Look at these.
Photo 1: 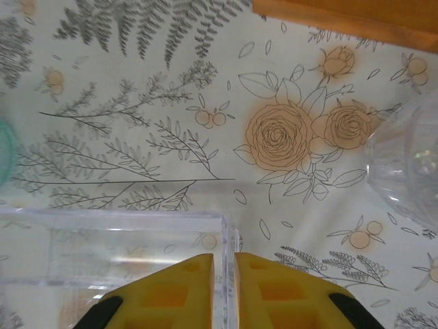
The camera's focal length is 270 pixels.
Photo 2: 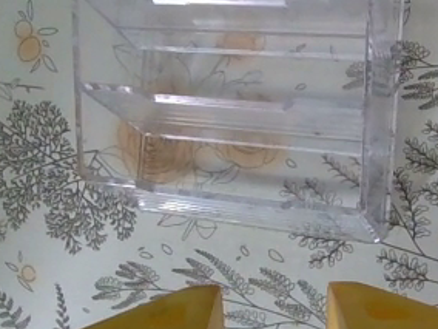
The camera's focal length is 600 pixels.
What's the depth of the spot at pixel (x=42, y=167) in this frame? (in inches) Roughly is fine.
Around 11 in.

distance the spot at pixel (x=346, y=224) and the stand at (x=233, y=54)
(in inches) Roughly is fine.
Around 3 in.

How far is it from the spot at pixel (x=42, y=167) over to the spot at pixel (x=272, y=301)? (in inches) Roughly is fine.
Around 5 in.

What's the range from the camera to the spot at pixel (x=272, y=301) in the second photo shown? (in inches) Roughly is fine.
Around 10 in.

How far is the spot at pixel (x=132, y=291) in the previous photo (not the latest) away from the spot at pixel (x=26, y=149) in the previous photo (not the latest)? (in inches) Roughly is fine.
Around 6 in.

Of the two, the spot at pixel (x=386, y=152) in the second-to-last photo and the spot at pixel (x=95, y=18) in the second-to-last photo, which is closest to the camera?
The spot at pixel (x=386, y=152) in the second-to-last photo.

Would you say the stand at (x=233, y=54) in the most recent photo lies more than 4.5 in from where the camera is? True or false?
True.

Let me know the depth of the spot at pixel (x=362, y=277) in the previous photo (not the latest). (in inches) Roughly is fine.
Around 6 in.

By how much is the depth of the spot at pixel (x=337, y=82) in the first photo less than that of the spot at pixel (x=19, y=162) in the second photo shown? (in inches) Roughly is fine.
5 in.

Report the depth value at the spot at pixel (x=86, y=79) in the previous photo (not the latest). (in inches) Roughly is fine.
Around 7 in.

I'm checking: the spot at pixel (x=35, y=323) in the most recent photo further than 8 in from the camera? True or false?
True.

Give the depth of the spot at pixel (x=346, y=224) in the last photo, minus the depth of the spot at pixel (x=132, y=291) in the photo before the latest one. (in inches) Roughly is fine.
6 in.

